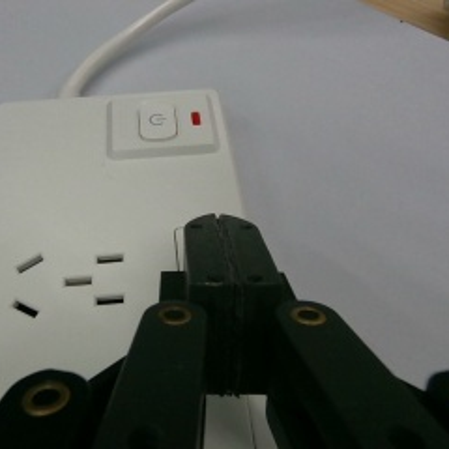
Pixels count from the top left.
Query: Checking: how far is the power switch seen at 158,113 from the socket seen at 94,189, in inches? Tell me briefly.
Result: Estimated: 1.5 inches.
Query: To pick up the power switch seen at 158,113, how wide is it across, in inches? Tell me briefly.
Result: About 0.5 inches across.
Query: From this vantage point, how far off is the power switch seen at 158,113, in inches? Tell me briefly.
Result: 5.7 inches, roughly.
